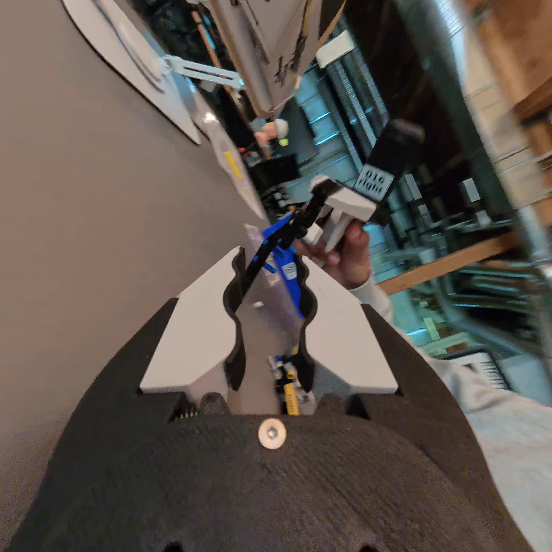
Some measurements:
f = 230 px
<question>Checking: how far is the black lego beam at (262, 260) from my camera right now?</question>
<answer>About 6.0 inches from the camera.</answer>
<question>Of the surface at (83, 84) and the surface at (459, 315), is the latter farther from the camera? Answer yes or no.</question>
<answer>yes</answer>
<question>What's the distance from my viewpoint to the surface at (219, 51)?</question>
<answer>Approximately 78.9 inches.</answer>
